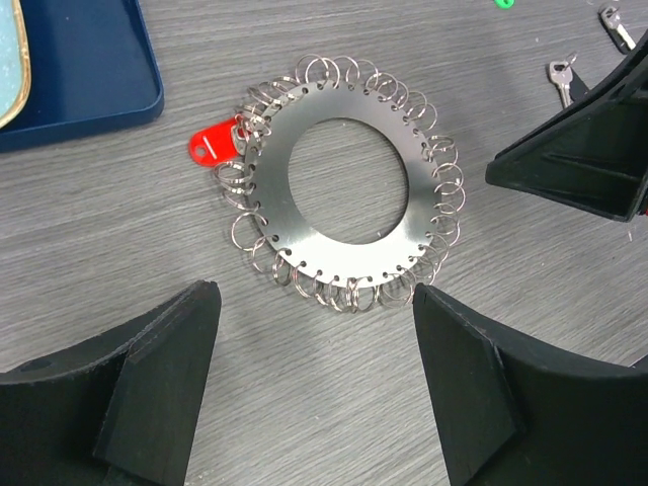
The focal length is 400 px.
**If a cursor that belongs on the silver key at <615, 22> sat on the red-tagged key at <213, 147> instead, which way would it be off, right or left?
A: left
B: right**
A

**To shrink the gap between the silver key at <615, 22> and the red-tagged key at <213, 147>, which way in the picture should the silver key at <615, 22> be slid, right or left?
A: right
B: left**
B

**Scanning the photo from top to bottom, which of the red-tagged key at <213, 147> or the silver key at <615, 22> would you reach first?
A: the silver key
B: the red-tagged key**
A

